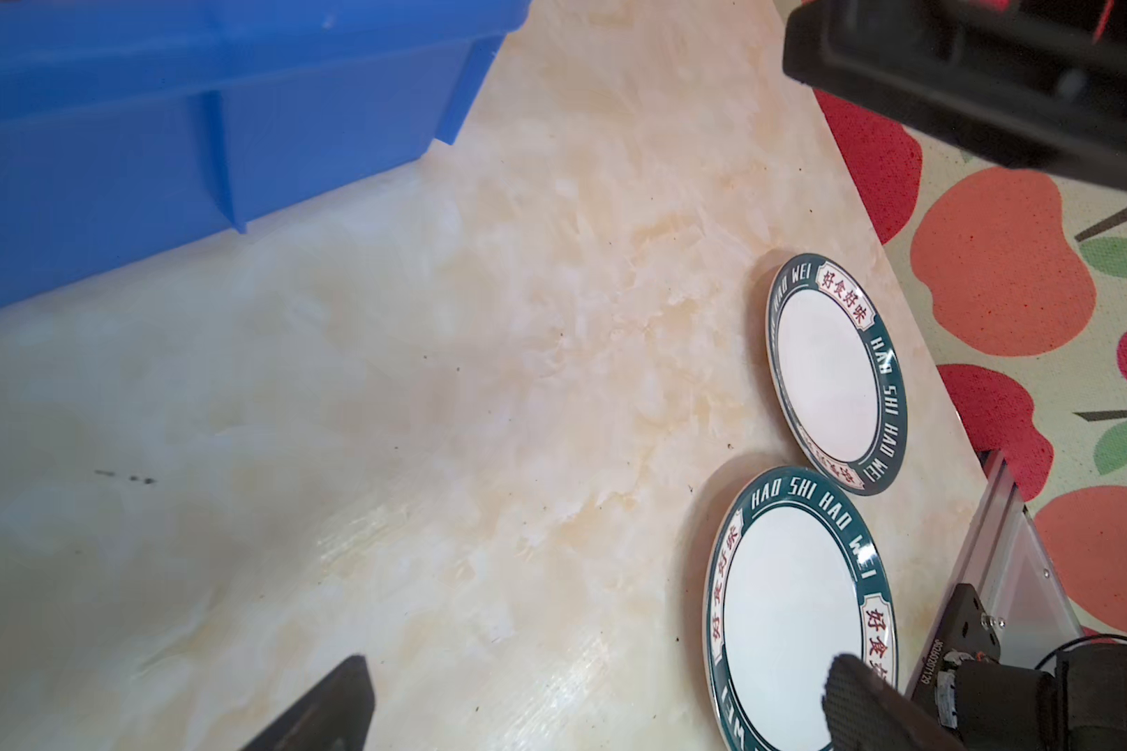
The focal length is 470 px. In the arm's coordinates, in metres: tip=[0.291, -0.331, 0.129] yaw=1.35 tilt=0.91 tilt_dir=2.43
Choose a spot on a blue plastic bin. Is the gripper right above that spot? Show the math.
Blue plastic bin: at (139, 123)
Where the gripper would land: (445, 625)
Offset right in the picture: about -0.100 m
Offset up in the picture: about 0.114 m
Picture right, in the arm's axes = (cos(yaw), sin(yaw)) = (cos(1.35), sin(1.35)) = (0.219, 0.976)
Picture up, in the arm's axes = (-sin(yaw), cos(yaw)) = (-0.976, 0.219)
Move = offset right * picture right + offset up * picture up = -0.100 * (0.219, 0.976) + 0.114 * (-0.976, 0.219) = (-0.133, -0.073) m
Target = tip + move = (0.291, -0.331) + (-0.133, -0.073) = (0.158, -0.404) m
Length of the move = sqrt((-0.133)^2 + (-0.073)^2) = 0.152 m
Lined up (within 0.02 m)? 0.152 >= 0.02, so no
